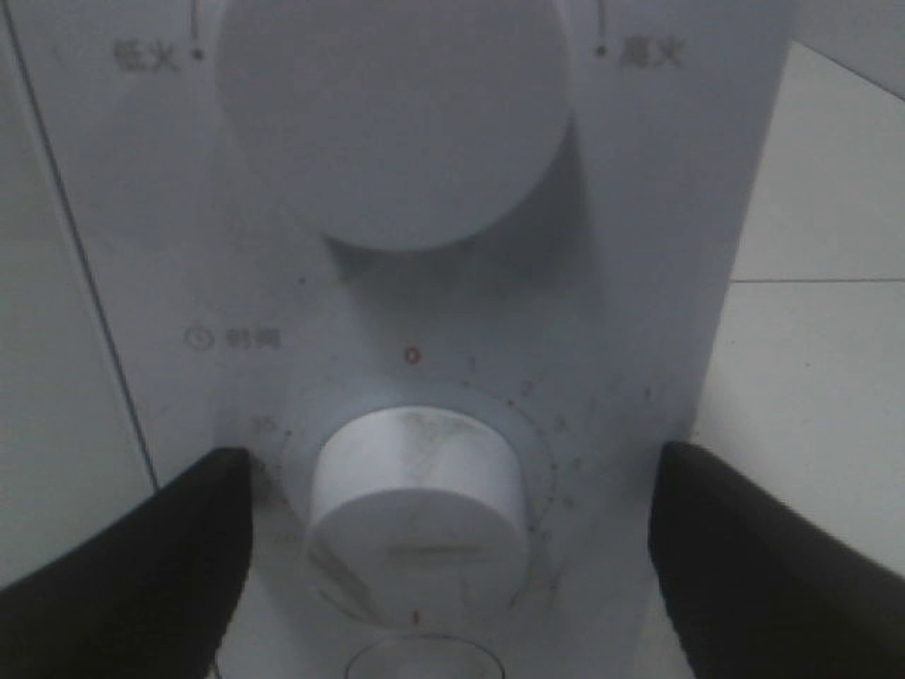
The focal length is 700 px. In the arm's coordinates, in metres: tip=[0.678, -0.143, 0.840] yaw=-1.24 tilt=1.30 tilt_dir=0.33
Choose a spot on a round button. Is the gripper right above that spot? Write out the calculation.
Round button: pixel (417, 658)
Where the gripper would land: (453, 495)
Gap right in the image: about -0.005 m
Gap up in the image: about 0.001 m
Image right, in the arm's axes = (cos(yaw), sin(yaw)) = (cos(-1.24), sin(-1.24)) = (0.325, -0.946)
Image up, in the arm's axes = (-sin(yaw), cos(yaw)) = (0.946, 0.325)
Move = gap right * image right + gap up * image up = -0.005 * (0.325, -0.946) + 0.001 * (0.946, 0.325) = (-0.001, 0.005) m
New position = tip + move = (0.678, -0.143) + (-0.001, 0.005) = (0.677, -0.138) m
Distance to move = sqrt((-0.001)^2 + 0.005^2) = 0.005 m
Lined up (within 0.02 m)? 0.005 < 0.02, so yes
